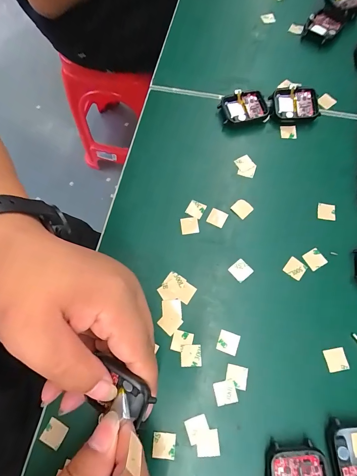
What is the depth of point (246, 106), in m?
0.277
